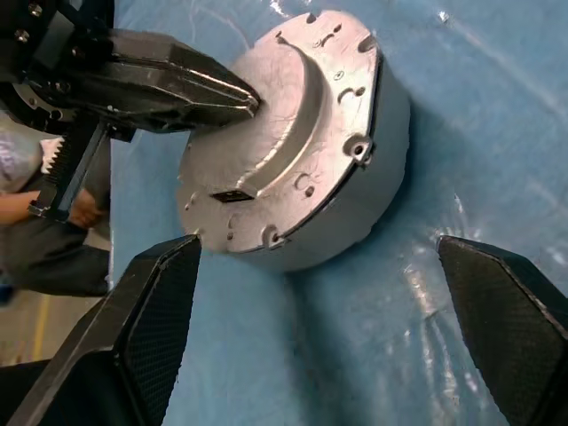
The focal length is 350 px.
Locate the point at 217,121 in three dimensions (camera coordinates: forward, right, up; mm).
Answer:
(120, -21, 32)

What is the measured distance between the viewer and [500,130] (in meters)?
0.11

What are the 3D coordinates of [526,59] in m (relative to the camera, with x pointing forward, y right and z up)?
(0.112, 0.080, 0.050)

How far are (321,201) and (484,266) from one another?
4.2 cm

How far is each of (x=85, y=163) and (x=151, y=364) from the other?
11.3 centimetres

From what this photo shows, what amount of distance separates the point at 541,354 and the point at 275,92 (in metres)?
0.09

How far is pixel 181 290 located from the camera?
0.08 metres

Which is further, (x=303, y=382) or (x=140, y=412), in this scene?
(x=303, y=382)

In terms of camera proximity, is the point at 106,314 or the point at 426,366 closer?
the point at 106,314

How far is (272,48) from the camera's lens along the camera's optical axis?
0.400 feet

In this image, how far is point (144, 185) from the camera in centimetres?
24.5

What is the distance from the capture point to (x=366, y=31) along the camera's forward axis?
107 millimetres

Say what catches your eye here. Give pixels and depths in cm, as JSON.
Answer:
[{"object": "motor housing", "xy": [356, 191], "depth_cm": 9.9}]

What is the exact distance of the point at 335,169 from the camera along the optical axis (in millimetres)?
97

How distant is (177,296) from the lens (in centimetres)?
7.9

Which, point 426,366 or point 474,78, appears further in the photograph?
point 474,78

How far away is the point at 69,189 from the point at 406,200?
135mm

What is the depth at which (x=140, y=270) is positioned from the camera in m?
0.07
